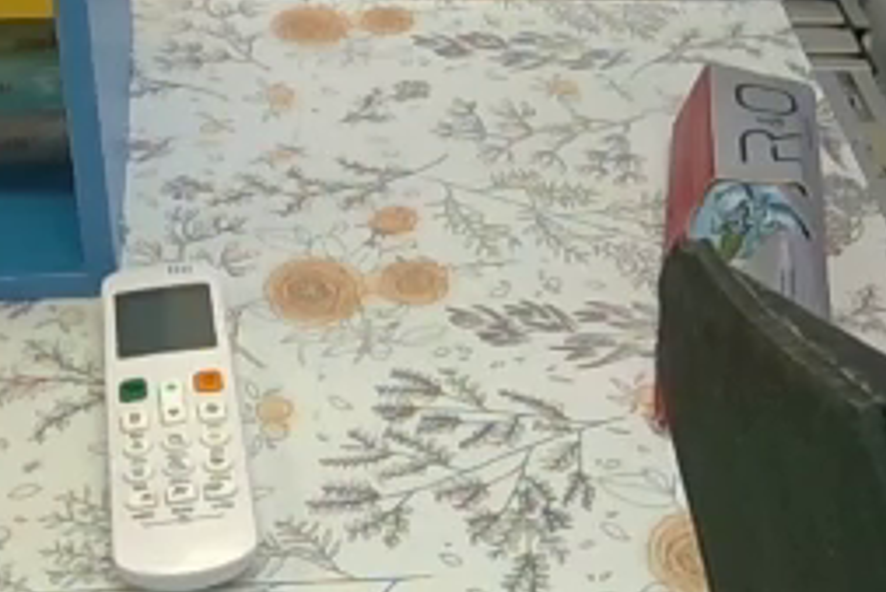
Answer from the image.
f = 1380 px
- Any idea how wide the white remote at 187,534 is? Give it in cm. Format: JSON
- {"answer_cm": 4.4}
